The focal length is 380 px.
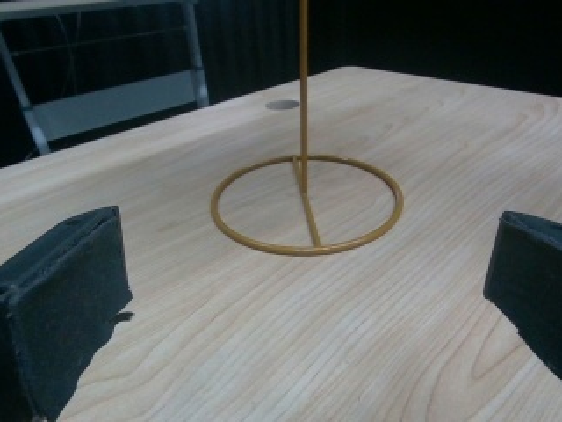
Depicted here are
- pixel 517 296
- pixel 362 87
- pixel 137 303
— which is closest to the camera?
pixel 517 296

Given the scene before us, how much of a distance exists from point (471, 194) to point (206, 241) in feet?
0.723

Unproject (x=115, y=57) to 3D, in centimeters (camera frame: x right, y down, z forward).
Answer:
(-80.7, -74.7, 182.5)

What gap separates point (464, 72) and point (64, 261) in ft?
4.650

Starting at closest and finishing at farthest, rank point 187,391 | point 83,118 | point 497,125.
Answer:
1. point 187,391
2. point 497,125
3. point 83,118

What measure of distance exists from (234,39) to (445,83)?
2015mm

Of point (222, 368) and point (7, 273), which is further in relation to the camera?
point (222, 368)

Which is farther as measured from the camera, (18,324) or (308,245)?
(308,245)

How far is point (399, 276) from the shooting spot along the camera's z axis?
0.791 ft

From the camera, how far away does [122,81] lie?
6.253 feet

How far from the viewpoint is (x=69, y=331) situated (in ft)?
0.223

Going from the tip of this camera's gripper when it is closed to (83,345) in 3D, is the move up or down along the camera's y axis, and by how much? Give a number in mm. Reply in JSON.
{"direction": "down", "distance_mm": 18}

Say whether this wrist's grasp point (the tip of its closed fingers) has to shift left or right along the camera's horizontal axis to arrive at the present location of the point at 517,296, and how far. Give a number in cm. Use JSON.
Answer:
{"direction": "right", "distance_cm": 4.5}

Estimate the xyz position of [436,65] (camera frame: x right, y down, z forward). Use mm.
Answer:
(544, -508, 1346)

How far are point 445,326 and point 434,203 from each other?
0.425 ft

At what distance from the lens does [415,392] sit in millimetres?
176

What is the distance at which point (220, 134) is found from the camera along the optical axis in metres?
0.471

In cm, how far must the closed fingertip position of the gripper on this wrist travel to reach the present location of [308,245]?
15.9

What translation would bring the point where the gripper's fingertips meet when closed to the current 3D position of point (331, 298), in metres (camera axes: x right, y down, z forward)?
(0.023, 0.044, 0.115)

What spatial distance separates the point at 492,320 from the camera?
0.208 meters

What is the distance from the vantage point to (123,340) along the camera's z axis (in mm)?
210

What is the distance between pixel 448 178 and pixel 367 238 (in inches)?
4.89

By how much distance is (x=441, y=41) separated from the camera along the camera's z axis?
1.304 metres

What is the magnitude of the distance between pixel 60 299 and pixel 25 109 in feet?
5.521

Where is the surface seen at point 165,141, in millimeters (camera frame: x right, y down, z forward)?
(-141, -85, 463)

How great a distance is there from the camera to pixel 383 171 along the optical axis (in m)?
0.364

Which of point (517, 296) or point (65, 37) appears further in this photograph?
point (65, 37)
